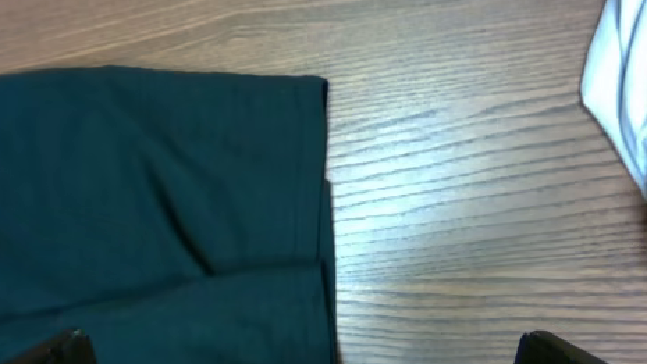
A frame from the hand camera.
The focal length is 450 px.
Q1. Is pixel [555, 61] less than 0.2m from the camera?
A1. nope

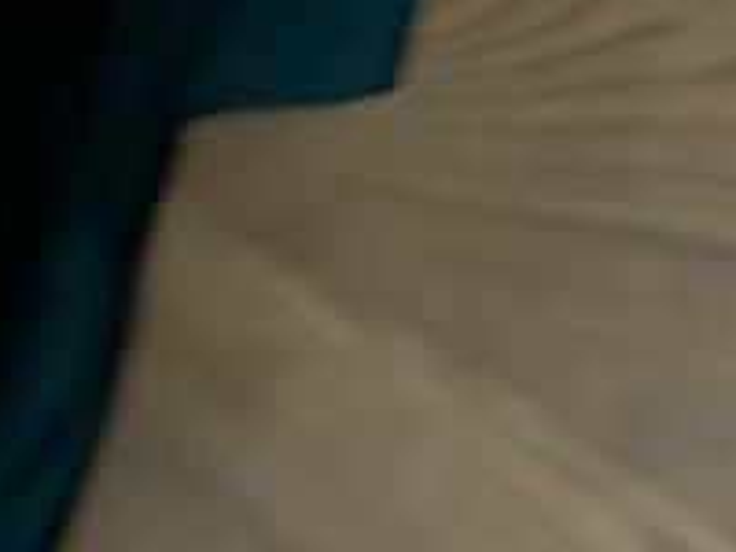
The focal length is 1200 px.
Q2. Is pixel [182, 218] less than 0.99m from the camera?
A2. yep

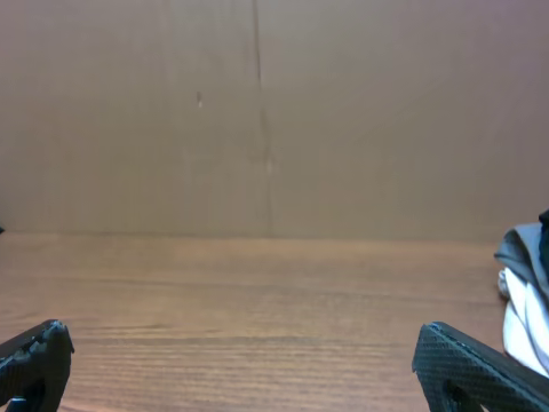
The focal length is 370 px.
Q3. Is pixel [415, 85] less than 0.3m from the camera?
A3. nope

